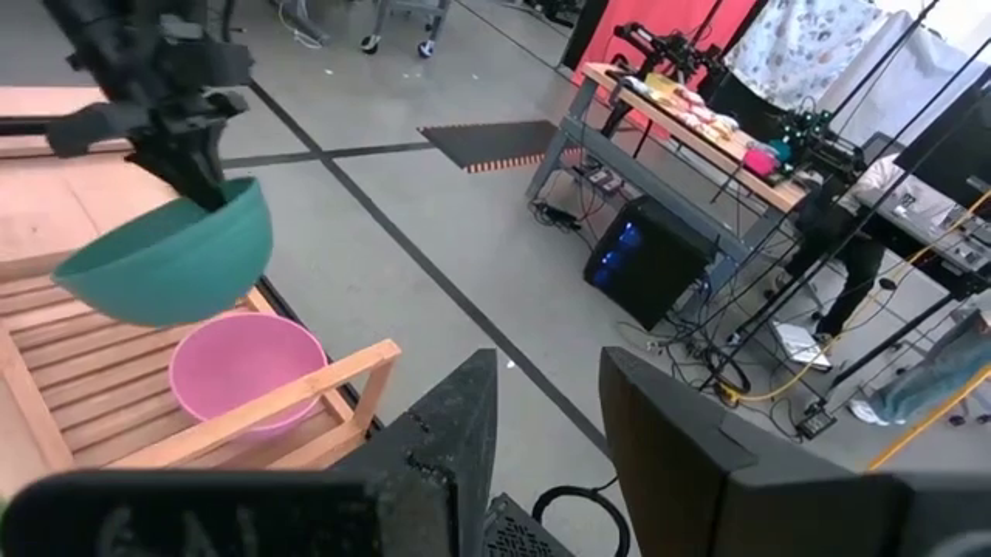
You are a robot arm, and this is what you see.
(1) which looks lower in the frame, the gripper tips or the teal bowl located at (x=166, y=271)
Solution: the gripper tips
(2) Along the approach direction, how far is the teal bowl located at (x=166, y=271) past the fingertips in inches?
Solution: 8.1 inches
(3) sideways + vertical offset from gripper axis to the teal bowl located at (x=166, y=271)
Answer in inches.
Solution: left by 8.8 inches and down by 2.0 inches
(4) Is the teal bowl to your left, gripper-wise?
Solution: yes
